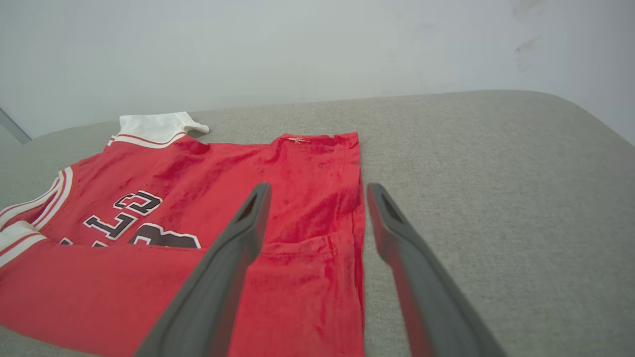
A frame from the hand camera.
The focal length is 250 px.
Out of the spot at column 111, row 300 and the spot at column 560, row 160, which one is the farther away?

The spot at column 560, row 160

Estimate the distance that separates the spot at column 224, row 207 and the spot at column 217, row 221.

1.7 cm

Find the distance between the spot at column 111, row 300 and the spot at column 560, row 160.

44.1 cm

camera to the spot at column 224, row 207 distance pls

24.3 cm

